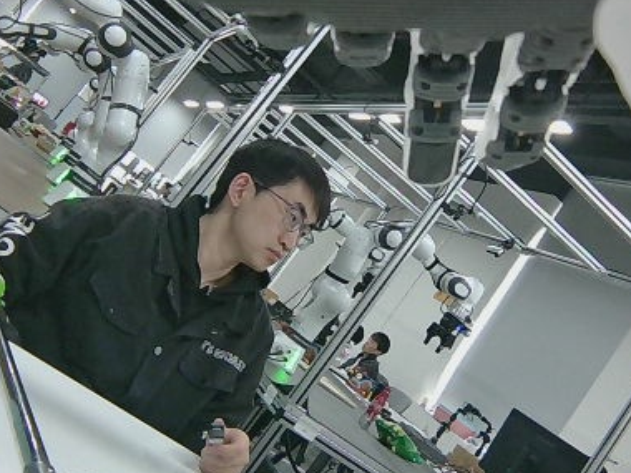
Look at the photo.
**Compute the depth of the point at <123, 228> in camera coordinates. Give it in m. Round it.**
1.34 metres

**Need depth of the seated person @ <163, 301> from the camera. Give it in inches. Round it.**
52 inches

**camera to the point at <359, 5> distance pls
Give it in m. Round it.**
0.11 metres

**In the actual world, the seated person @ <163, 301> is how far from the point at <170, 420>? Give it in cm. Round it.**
20 centimetres

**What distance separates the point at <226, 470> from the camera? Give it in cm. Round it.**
112 centimetres

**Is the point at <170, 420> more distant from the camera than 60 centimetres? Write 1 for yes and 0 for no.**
1

